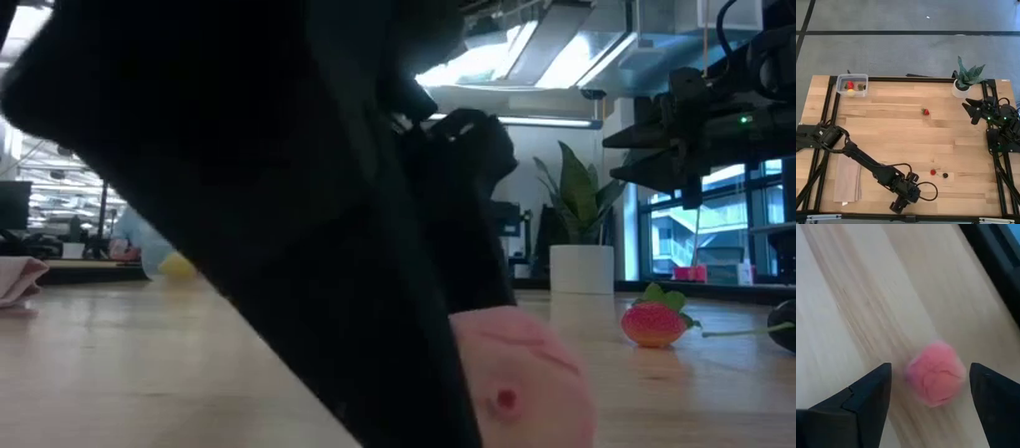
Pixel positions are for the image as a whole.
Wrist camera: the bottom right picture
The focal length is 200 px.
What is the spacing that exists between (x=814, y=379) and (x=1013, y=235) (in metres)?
0.152

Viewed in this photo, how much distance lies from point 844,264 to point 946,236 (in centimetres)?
7.1

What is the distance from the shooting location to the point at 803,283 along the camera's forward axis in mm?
121

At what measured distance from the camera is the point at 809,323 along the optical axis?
4.59 inches

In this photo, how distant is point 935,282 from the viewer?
130mm

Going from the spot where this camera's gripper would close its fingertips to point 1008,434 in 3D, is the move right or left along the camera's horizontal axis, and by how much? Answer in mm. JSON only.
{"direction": "right", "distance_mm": 25}

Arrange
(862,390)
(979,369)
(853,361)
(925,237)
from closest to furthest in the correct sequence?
(862,390)
(979,369)
(853,361)
(925,237)

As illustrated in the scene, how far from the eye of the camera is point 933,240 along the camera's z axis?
5.38 inches

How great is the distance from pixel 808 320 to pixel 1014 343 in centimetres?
12.5

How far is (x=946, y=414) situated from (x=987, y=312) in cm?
6.8

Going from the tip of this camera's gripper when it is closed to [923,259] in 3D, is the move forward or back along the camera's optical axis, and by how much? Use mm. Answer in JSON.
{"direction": "forward", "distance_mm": 24}

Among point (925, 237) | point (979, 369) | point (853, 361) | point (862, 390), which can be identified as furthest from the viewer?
point (925, 237)

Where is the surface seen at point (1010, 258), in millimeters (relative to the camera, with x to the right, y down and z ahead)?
(65, -49, 127)

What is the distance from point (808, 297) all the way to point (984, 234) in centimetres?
11.8

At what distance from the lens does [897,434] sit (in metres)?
0.109

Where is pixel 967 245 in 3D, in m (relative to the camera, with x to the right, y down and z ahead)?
(0.041, -0.062, 0.138)

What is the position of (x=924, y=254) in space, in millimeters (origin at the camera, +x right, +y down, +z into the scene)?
(11, -54, 134)

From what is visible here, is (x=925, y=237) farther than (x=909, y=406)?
Yes

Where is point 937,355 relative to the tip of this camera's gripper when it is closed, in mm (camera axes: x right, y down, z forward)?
(5, -10, 2)

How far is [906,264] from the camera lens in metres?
0.131

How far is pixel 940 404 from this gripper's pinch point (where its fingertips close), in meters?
0.021

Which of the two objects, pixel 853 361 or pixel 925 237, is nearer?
pixel 853 361

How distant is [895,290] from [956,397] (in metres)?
0.074

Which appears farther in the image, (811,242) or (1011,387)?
(811,242)

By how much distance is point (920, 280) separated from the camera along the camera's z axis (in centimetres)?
12.9

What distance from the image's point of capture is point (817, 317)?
11.8 cm

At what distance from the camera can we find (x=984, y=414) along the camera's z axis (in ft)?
0.284
